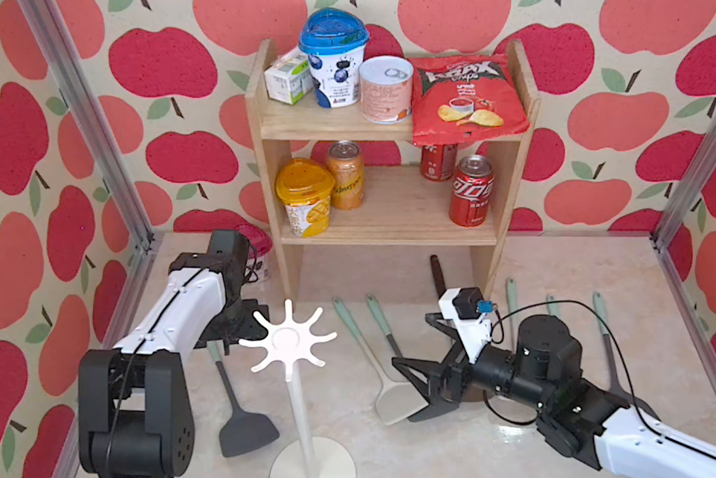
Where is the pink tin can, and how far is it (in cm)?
(384, 81), 74.5 cm
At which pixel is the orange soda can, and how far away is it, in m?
(345, 157), 0.903 m
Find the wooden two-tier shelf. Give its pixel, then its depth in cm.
(401, 206), 98.8 cm
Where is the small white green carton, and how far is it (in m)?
(289, 80), 0.784 m
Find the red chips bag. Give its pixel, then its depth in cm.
(454, 100), 76.0 cm
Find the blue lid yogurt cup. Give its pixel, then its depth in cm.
(334, 40), 75.1 cm
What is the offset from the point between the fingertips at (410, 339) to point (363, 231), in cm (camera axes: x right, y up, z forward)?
-6.9, 17.0, 18.5
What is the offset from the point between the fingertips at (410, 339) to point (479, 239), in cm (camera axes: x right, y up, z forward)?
13.0, 15.4, 17.1
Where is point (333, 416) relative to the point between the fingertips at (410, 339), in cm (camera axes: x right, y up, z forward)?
-12.2, -15.6, 19.7
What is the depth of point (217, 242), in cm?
79.3
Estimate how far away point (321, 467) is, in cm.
89.6
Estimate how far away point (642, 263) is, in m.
1.180
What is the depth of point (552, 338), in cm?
61.1
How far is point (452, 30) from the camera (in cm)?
93.4
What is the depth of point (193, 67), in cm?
97.0
